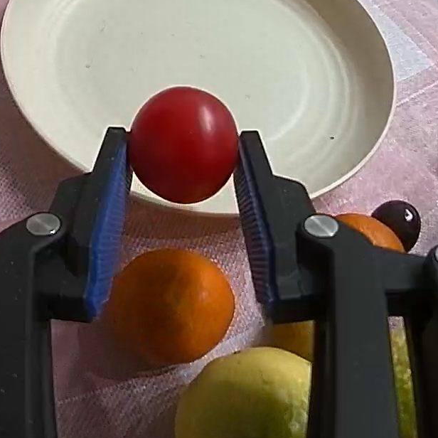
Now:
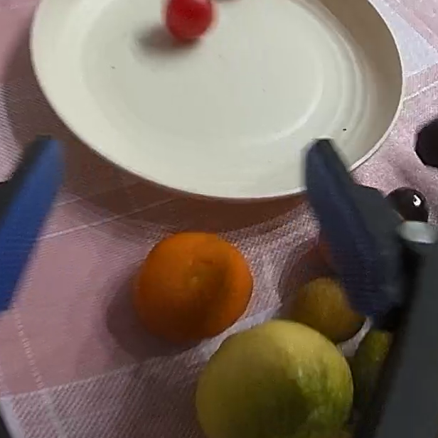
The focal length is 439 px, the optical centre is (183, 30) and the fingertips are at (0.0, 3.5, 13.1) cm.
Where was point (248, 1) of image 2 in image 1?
out of view
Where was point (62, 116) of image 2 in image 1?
[31, 117]
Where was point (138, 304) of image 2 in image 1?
[113, 323]
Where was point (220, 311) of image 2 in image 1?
[200, 333]
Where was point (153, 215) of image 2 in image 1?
[128, 227]
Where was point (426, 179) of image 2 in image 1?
[417, 191]
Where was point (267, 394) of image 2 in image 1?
[250, 423]
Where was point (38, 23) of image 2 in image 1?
[10, 16]
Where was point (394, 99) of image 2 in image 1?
[385, 107]
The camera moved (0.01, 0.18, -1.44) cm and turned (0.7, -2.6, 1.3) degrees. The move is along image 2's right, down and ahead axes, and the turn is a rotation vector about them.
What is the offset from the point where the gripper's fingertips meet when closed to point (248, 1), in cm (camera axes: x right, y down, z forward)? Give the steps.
Match in image 1: out of view, so can't triangulate
Depth by eye: about 31.5 cm
Right of the camera = (x - centre x) * depth / focal length = (248 - 183) * 31.5 / 439 = 4.7 cm
Down from the camera = (y - centre y) * depth / focal length = (1 - 30) * 31.5 / 439 = -2.1 cm
Offset = (right, down, depth) - fingertips = (4.7, -2.1, 31.5) - (0.0, 3.5, 13.1) = (4.7, -5.6, 18.4) cm
Between the fingers? no
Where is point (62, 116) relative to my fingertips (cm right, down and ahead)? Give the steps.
Match in image 1: (31, 117)
Lens distortion: too large to triangulate
Depth by eye: about 19.6 cm
Right of the camera: about -5.6 cm
Down from the camera: about 4.0 cm
Offset = (right, down, depth) - fingertips = (-5.6, 4.0, 19.6) - (0.0, 3.5, 13.1) = (-5.6, 0.5, 6.5) cm
Between the fingers? no
